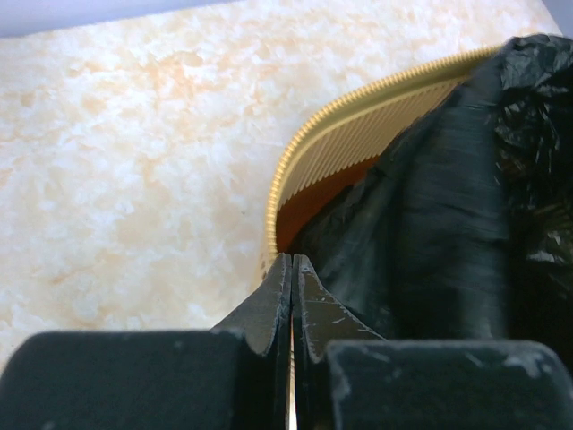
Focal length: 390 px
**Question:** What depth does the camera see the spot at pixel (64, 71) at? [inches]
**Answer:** 18.9

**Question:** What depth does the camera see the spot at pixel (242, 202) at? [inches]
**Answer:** 18.7

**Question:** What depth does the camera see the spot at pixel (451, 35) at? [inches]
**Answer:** 24.4

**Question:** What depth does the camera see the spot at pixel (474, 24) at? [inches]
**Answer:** 25.1

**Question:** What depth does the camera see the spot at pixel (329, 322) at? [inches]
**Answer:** 3.4

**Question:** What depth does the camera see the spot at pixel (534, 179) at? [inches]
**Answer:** 10.4

